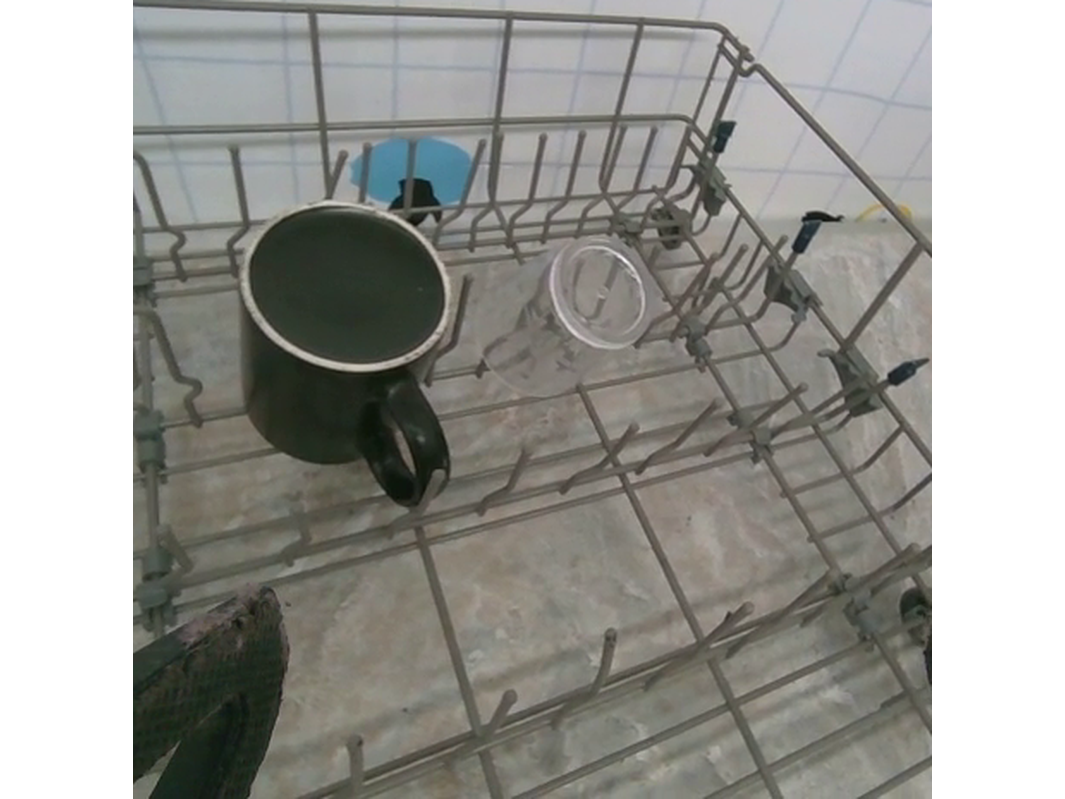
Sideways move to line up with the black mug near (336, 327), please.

Left: 0.102 metres.

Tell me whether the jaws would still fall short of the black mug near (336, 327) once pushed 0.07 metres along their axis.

Yes.

